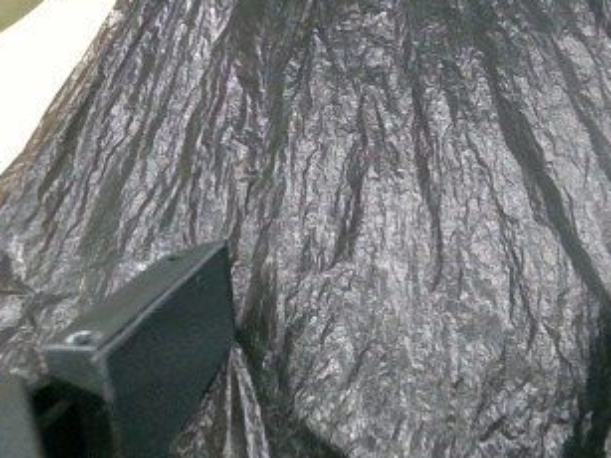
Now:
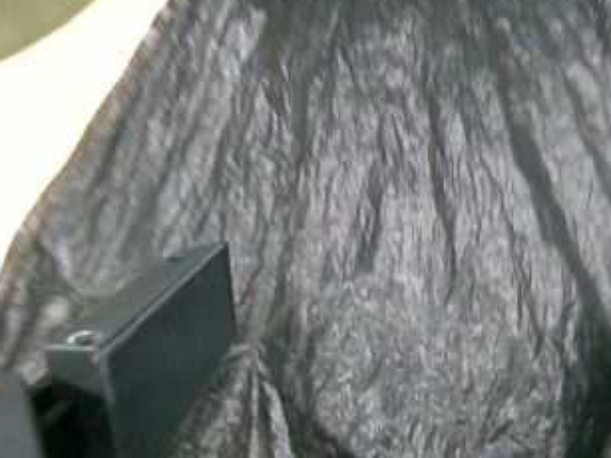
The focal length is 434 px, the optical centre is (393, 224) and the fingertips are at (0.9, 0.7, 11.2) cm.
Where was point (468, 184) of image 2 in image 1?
[455, 165]
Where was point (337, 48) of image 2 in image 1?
[314, 28]
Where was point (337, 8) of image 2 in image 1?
out of view
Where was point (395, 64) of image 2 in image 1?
[375, 43]
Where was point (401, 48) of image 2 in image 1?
[381, 26]
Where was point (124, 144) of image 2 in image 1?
[85, 132]
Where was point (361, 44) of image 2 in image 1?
[339, 23]
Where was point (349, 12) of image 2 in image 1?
out of view
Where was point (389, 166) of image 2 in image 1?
[370, 148]
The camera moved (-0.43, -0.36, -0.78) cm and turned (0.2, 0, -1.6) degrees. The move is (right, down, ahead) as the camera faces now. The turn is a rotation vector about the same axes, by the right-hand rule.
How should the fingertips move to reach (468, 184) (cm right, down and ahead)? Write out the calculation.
Match in image 1: (455, 165)
Lens distortion: small
Without the rotation = (455, 165) rotated by (-0.2, 0, 1.6) degrees = (457, 168)
Shift in y = 168 - 184 = -16 px
Pixels from centre = 168 - 224 = -56 px
Depth = (focal length · move down - pixels from centre · move ahead) / shift = (434 · (-0.36) - (-56) · (-0.78)) / (-16) = (-156.24 - 43.68) / (-16) = -199.92 / (-16) = 12.5 cm
Right of the camera = (x - centre x) · depth / focal length = (468 - 393) · 12.5 / 434 = 2.2 cm
Down from the camera = (y - centre y) · depth / focal length = (184 - 224) · 12.5 / 434 = -1.2 cm
From the fingertips = (right, down, depth) - fingertips = (2.2, -1.2, 12.5) - (0.9, 0.7, 11.2) = (1.3, -1.9, 1.3) cm
If I closed now, would that point be between the fingertips? no
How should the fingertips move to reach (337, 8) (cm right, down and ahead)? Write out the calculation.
Match in image 1: out of view, so can't triangulate
Depth ≈ 15.2 cm
Right of the camera = (x - centre x) · depth / focal length = (337 - 393) · 15.2 / 434 = -2.0 cm
Down from the camera = (y - centre y) · depth / focal length = (8 - 224) · 15.2 / 434 = -7.6 cm
From the fingertips = (right, down, depth) - fingertips = (-2.0, -7.6, 15.2) - (0.9, 0.7, 11.2) = (-2.9, -8.3, 4.0) cm
If I closed now, would that point be between the fingertips? no
